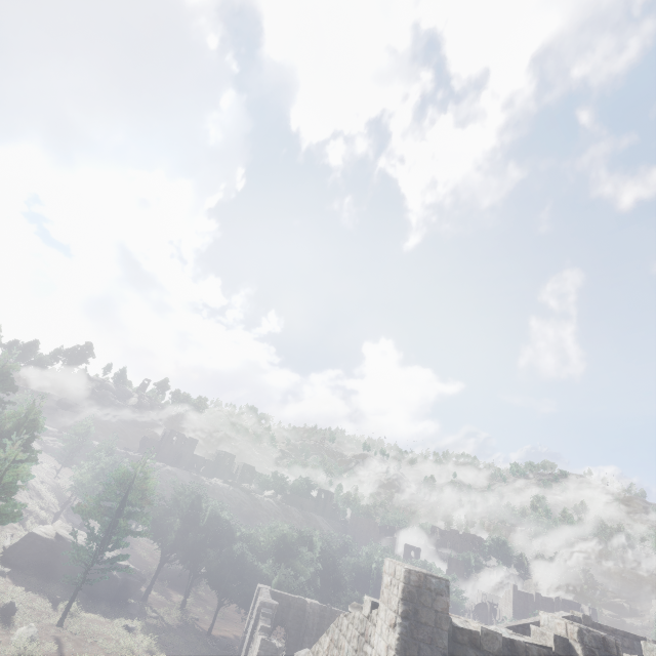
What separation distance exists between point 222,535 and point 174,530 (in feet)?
18.6

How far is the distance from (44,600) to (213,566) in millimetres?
16198

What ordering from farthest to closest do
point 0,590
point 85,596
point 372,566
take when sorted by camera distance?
point 372,566 → point 85,596 → point 0,590

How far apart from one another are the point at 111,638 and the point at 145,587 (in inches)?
799

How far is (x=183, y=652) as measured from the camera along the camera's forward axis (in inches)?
1122

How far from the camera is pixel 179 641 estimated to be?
1200 inches

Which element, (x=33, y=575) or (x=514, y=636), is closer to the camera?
(x=514, y=636)

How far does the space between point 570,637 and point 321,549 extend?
152ft

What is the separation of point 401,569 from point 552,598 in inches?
4140

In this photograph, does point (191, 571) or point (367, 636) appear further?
point (191, 571)

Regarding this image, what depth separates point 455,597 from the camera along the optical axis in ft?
218

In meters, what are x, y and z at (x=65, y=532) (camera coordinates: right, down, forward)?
(-24.67, 19.19, 30.78)

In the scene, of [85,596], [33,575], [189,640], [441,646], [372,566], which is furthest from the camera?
[372,566]

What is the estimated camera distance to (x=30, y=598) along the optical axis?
79.8 feet

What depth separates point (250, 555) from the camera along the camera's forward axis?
38.2 metres

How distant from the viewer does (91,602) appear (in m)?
28.7

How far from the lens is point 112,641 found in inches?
945

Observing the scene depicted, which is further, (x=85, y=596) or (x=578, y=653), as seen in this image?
(x=85, y=596)

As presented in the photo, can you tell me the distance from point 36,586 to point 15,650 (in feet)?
29.9

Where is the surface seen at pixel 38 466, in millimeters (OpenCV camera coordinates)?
(-54652, 26213, 61906)

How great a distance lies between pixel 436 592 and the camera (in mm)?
8328

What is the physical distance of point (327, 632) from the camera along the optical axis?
12.6 meters

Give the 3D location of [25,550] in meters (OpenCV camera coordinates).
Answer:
(-25.81, 19.00, 27.95)
